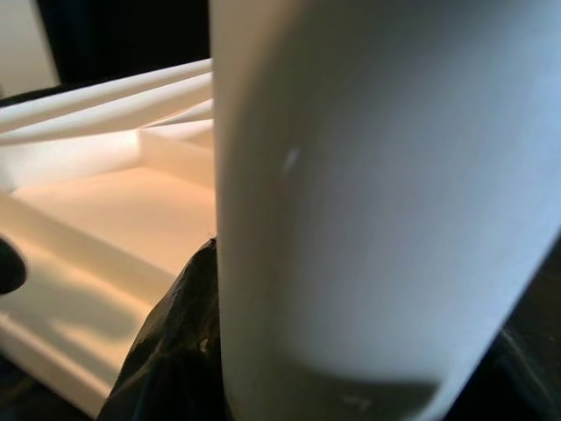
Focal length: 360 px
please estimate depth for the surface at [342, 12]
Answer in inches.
Approx. 1.8 inches
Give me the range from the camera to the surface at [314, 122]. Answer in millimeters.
Approx. 49 millimeters
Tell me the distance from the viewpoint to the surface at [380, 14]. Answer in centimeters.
Approx. 4.4 centimeters
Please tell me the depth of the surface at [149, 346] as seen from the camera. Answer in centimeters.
Approx. 6.1 centimeters
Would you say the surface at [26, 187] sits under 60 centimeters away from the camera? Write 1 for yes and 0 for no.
1
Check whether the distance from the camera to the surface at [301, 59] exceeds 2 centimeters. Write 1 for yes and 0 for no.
1
